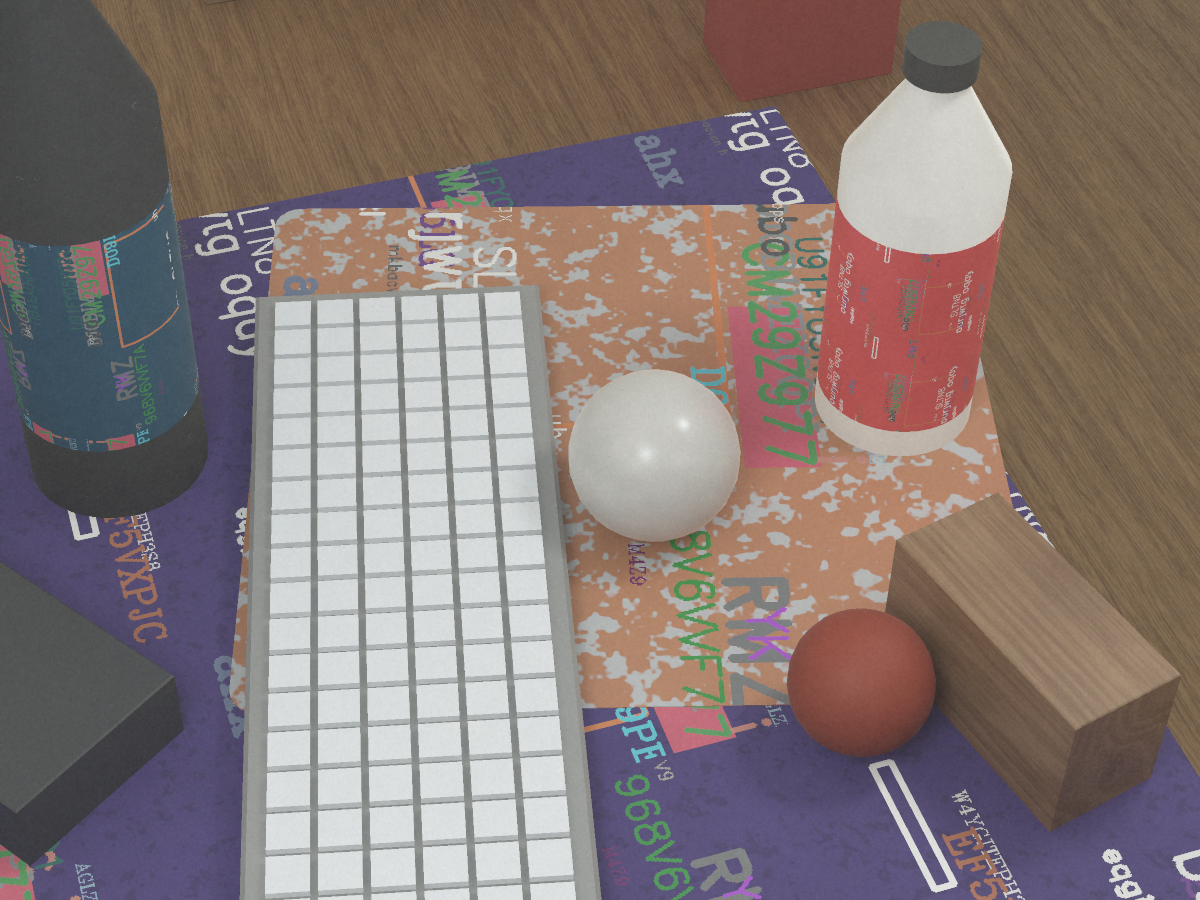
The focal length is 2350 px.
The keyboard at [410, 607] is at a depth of 94.4 cm.
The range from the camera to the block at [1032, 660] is 86.6 cm.
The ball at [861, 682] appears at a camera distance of 87.3 cm.
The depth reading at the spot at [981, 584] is 89.2 cm.
